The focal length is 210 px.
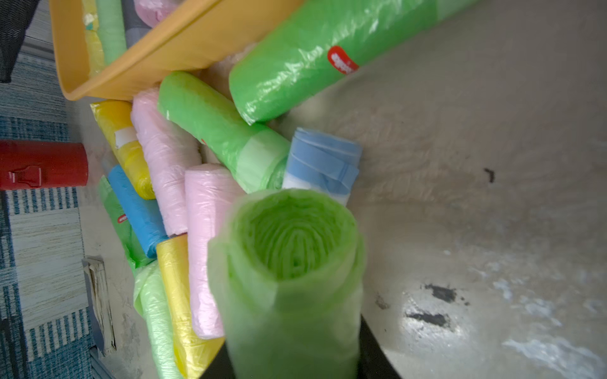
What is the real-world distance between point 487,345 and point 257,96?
0.19 metres

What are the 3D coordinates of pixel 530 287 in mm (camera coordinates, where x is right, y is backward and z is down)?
(117, -108, 47)

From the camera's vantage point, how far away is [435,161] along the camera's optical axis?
0.413 ft

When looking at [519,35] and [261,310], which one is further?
[519,35]

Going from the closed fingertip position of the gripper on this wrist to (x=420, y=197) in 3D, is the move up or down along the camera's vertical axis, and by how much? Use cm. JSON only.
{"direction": "up", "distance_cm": 4.5}

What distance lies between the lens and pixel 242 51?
0.19 meters

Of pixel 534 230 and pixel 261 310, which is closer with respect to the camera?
pixel 261 310

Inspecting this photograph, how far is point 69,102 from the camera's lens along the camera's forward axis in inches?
20.02

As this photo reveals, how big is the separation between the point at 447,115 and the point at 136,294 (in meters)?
0.33

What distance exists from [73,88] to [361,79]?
33.7 centimetres

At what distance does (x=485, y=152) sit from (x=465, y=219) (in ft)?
0.12

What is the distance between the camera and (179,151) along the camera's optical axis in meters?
0.21

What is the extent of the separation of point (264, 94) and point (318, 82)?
0.118 ft

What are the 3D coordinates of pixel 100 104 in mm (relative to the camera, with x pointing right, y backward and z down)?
(-256, -274, -101)

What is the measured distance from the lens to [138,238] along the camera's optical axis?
0.831ft

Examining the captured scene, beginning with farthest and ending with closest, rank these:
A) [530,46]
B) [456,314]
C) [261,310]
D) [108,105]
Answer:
[108,105], [456,314], [530,46], [261,310]

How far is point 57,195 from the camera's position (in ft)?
1.81

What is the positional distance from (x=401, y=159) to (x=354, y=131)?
0.04 meters

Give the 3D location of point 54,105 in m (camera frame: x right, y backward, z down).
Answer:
(-0.633, -0.549, -0.199)

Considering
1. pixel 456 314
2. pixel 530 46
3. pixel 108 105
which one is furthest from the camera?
pixel 108 105

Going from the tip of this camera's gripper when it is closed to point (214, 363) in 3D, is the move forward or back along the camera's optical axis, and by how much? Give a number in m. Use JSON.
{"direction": "back", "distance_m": 0.035}

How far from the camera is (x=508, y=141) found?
0.11m

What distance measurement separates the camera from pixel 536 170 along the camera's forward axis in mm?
104

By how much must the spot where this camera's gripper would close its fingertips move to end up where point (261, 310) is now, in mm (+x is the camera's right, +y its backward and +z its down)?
(-11, 34, -18)

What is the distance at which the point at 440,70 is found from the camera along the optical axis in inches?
4.78

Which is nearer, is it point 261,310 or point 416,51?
point 261,310

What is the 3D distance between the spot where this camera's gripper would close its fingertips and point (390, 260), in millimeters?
77
